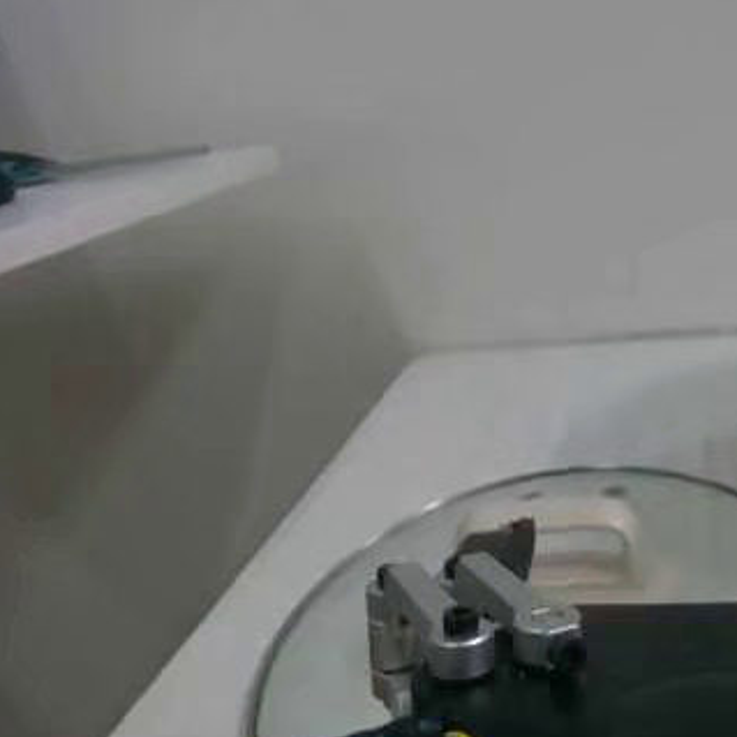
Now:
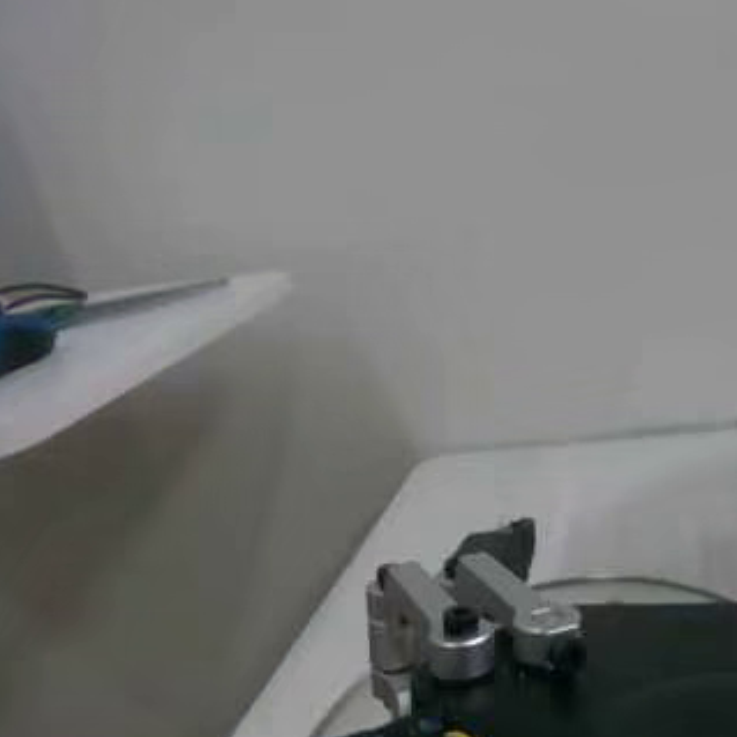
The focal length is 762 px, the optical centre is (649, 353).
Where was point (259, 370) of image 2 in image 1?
[247, 259]
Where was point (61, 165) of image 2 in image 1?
[30, 26]
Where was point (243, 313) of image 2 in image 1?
[226, 181]
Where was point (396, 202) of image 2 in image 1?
[391, 79]
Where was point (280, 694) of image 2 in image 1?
[263, 570]
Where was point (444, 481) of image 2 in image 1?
[439, 377]
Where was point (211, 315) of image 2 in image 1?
[190, 177]
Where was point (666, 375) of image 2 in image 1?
[672, 276]
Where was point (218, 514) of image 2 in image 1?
[206, 409]
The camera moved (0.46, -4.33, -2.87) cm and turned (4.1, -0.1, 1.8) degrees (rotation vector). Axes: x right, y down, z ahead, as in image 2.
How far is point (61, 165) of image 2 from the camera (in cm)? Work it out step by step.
Same point in image 1: (30, 26)
Lens distortion: too large to triangulate
Depth by eye ≈ 68.8 cm
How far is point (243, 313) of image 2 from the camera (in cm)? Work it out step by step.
Same point in image 1: (226, 181)
Lens distortion: small
With the camera's turn undone = (226, 181) rotated by (-4.1, 0.1, -1.8) degrees = (229, 251)
Parallax in y = 251 − 313 = -62 px
Pixels from centre = 251 − 353 = -102 px
Depth = (focal length × move down − pixels from centre × move ahead) / parallax = (762 × (-4.33) − (-102) × (-2.87)) / (-62) = (-3299.46 − 292.74) / (-62) = -3592.2 / (-62) = 57.9 cm
